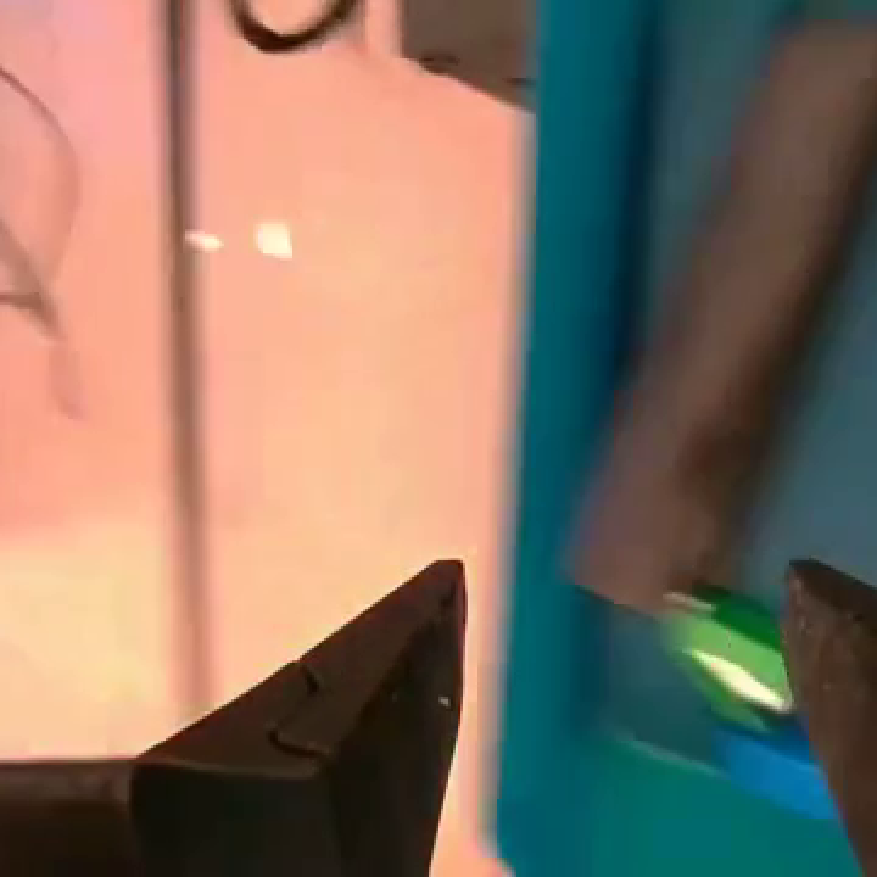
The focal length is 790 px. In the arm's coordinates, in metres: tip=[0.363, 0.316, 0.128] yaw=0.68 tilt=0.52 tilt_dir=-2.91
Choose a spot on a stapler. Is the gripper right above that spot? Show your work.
Stapler: at (746, 366)
Spot straight below the gripper: (787, 461)
Offset right in the picture: about -0.001 m
Offset up in the picture: about 0.028 m
Picture right, in the arm's axes = (cos(yaw), sin(yaw)) = (cos(0.68), sin(0.68)) = (0.778, 0.629)
Picture up, in the arm's axes = (-sin(yaw), cos(yaw)) = (-0.629, 0.778)
Move = offset right * picture right + offset up * picture up = -0.001 * (0.778, 0.629) + 0.028 * (-0.629, 0.778) = (-0.018, 0.021) m
New position = tip + move = (0.363, 0.316) + (-0.018, 0.021) = (0.345, 0.337) m
Distance to move = sqrt((-0.018)^2 + 0.021^2) = 0.028 m
Lined up (within 0.02 m)? 0.028 >= 0.02, so no
